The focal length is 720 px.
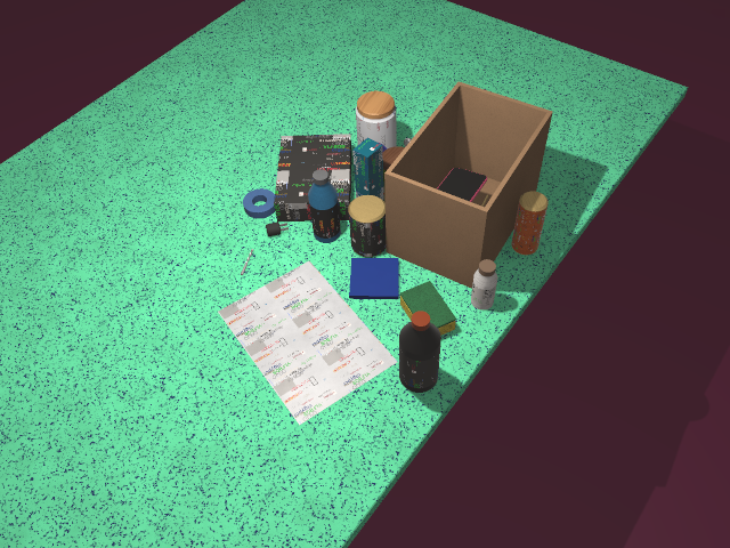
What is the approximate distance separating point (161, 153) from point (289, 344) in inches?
24.76

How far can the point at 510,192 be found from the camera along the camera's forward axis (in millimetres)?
1321

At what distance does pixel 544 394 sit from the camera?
2.217 metres

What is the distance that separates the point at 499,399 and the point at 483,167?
0.909 meters

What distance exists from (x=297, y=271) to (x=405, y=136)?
1.500 ft

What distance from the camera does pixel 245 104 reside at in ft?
5.819

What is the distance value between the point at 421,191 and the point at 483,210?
0.387 feet

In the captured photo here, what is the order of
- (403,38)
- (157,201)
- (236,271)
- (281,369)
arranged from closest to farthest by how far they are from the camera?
(281,369), (236,271), (157,201), (403,38)

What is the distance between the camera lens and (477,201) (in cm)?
153.5

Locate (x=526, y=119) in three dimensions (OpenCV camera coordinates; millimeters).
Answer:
(317, -303, 1411)

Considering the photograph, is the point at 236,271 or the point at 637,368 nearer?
the point at 236,271

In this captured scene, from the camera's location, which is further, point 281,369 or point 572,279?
point 572,279

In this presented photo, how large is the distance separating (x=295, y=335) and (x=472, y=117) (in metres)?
0.576

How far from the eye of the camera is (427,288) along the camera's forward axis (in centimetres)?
135.5

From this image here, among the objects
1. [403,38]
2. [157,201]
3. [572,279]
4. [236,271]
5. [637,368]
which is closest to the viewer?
[236,271]

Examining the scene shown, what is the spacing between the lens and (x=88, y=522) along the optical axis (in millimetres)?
1138

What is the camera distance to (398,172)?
132.5 cm

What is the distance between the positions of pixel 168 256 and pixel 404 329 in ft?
1.866

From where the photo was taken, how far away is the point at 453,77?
180.9cm

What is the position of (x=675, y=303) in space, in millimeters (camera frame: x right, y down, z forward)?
(1041, 97, 2410)

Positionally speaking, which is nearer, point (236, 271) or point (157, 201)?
point (236, 271)

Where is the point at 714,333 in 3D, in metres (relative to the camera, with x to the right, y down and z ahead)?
(1.132, 0.194, 2.329)

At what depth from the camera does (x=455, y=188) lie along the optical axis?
4.690 feet
